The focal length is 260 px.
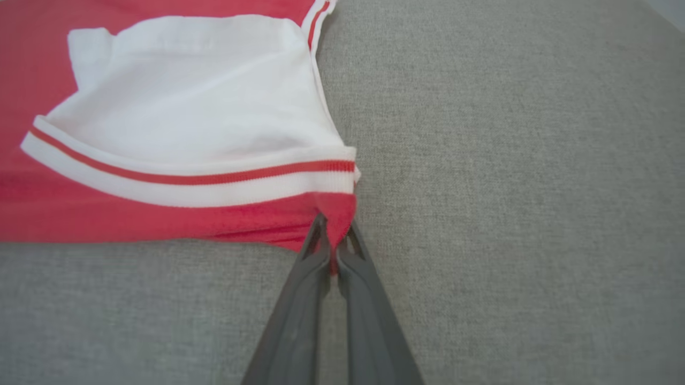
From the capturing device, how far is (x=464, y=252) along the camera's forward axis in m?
0.108

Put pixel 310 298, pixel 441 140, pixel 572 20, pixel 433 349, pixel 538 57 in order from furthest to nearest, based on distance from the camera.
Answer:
pixel 572 20 → pixel 538 57 → pixel 441 140 → pixel 433 349 → pixel 310 298

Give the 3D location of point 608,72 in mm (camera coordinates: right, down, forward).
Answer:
(167, -74, 155)

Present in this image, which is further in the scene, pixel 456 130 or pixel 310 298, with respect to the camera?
pixel 456 130

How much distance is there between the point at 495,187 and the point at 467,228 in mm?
24

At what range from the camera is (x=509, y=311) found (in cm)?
10.0

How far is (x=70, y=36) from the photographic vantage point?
16.0cm

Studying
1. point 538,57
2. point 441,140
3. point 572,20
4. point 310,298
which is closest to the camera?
point 310,298

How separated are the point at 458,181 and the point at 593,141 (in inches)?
3.05

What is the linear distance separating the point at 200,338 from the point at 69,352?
5.8 cm

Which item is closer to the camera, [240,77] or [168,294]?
[168,294]

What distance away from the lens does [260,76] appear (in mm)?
139

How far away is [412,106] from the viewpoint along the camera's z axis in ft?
0.454

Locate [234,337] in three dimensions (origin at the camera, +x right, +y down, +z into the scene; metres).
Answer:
(-0.039, 0.053, 0.095)

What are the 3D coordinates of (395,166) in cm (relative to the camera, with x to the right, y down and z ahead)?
(2.6, -1.1, 12.3)

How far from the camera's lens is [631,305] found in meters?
0.098

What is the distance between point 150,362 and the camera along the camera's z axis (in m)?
0.097

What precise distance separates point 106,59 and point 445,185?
198 mm

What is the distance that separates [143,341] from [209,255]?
0.130 ft

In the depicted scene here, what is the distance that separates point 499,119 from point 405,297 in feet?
0.334

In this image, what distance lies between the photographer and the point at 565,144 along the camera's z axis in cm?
12.7

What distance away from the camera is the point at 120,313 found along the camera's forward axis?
0.100 meters
